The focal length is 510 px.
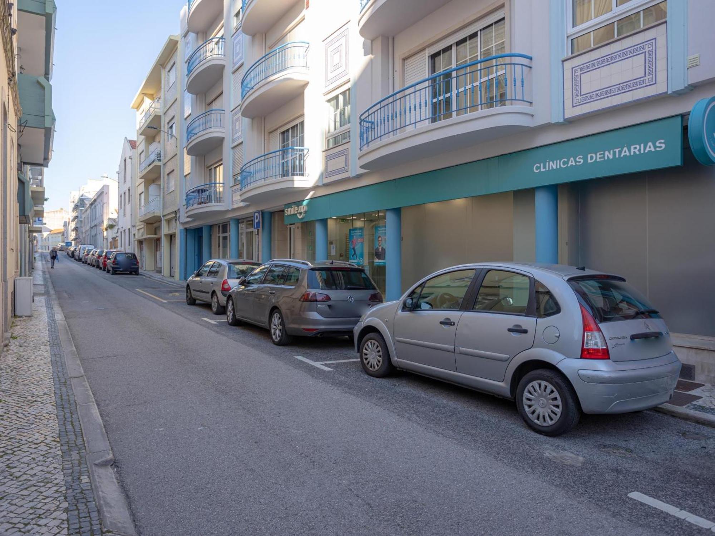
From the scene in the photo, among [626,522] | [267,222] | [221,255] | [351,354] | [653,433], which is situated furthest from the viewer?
[221,255]

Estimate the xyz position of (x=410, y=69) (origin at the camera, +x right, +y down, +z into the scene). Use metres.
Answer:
(1.29, -4.83, 12.34)

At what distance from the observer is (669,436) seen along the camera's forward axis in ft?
16.0

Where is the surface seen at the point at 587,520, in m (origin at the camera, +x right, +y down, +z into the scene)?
(1.48, 1.62, 3.24)

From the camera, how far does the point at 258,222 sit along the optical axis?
19.1 meters

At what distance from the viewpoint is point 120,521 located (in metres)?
3.20

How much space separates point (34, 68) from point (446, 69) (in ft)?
37.3

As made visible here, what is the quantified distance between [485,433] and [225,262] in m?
10.9

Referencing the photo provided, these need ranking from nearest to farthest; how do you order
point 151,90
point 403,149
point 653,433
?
point 653,433, point 403,149, point 151,90

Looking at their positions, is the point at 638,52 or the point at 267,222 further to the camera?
the point at 267,222

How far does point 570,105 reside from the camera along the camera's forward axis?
8.16 m

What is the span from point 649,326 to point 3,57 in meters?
9.80

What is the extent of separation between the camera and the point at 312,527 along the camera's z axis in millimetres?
3139

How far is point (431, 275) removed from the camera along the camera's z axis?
21.0 ft

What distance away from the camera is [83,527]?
3068 millimetres

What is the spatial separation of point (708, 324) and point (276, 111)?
15.7 metres

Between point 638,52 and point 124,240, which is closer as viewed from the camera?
point 638,52

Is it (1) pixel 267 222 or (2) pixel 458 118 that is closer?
(2) pixel 458 118

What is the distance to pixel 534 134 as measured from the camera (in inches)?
346

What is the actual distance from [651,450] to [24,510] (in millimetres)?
4902

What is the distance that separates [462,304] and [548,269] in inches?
40.3

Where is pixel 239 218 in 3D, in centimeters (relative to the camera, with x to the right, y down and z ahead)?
(-528, -224, 2270)

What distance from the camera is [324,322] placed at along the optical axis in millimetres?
8711
